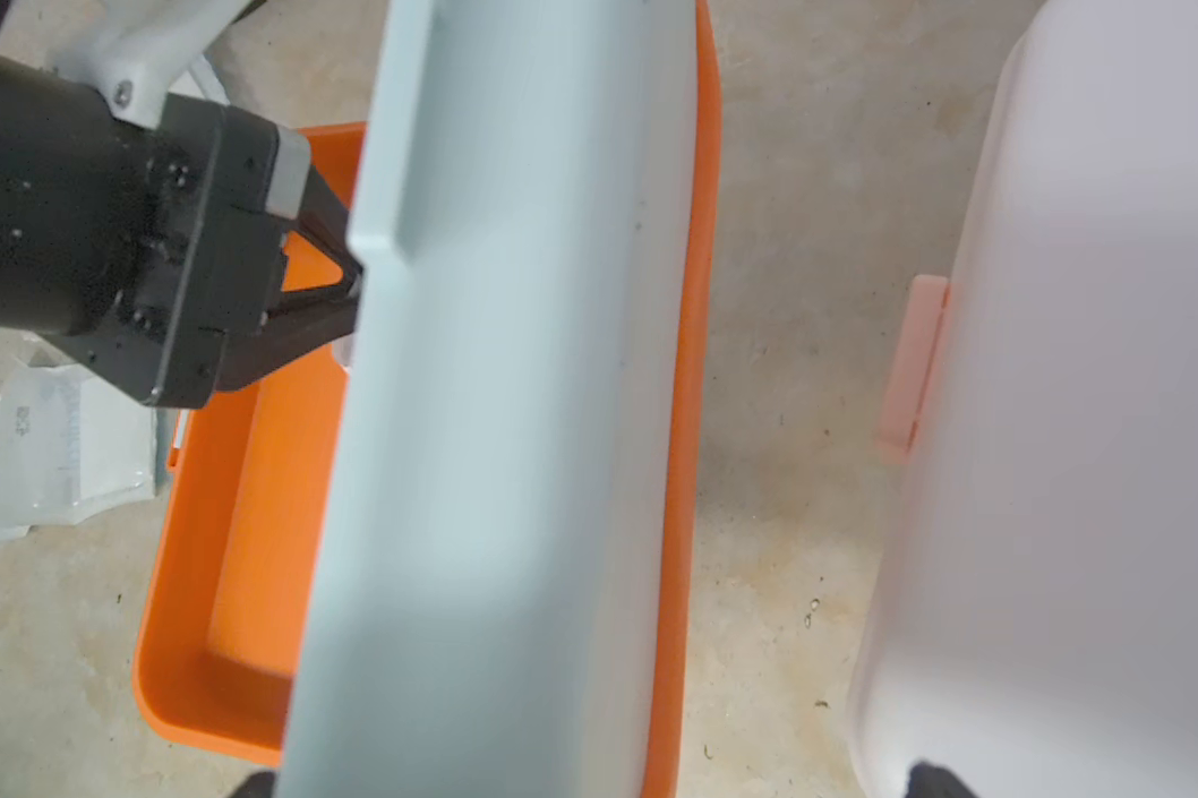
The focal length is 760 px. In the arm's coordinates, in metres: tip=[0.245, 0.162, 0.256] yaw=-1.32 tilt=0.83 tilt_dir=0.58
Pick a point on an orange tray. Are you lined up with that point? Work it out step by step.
Orange tray: pixel (248, 500)
Going straight down, the gripper lands at: (802, 658)
Error right in the picture ~ -0.210 m
Error up in the picture ~ 0.057 m
Picture right, in the arm's axes = (cos(yaw), sin(yaw)) = (cos(-1.32), sin(-1.32)) = (0.248, -0.969)
Picture up, in the arm's axes = (-sin(yaw), cos(yaw)) = (0.969, 0.248)
Move = error right * picture right + error up * picture up = -0.210 * (0.248, -0.969) + 0.057 * (0.969, 0.248) = (0.003, 0.218) m
New position = tip + move = (0.245, 0.162) + (0.003, 0.218) = (0.248, 0.380) m
Distance to move = sqrt(0.003**2 + 0.218**2) = 0.218 m
Lined up (within 0.02 m)? 0.218 >= 0.02, so no
